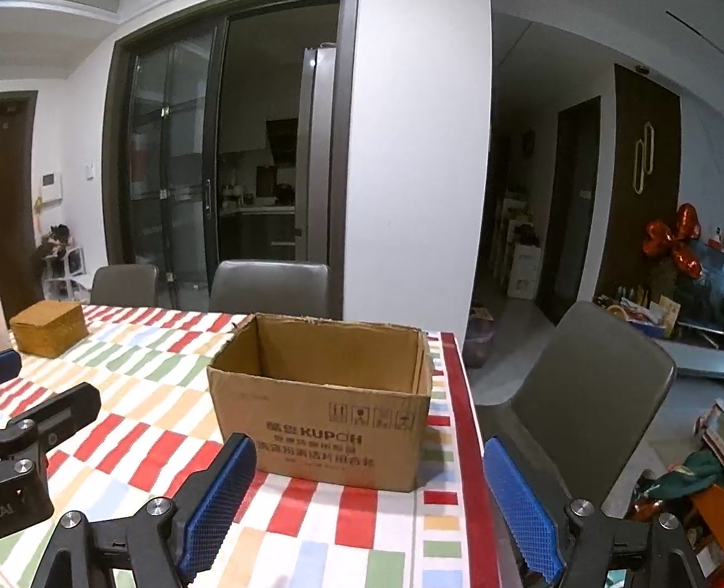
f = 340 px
Does the spot at (x=609, y=319) fall at a range of less than 1 meter from the camera?
yes
How much further from the lens than the spot at (x=353, y=96) is the spot at (x=127, y=227), in metres?
about 0.48 meters
Which is farther from the spot the photo was taken from, the spot at (x=560, y=558) or the spot at (x=313, y=94)?
the spot at (x=313, y=94)
Find which of the spot at (x=497, y=234) and the spot at (x=624, y=267) lies farther from the camera.
the spot at (x=497, y=234)
Say how far the spot at (x=609, y=319) is from the spot at (x=127, y=227). Report lengths in metres.
about 2.41 meters
Give an estimate of the distance between the spot at (x=560, y=558) and the spot at (x=497, y=234). Report lengths in metres.
about 4.27 meters
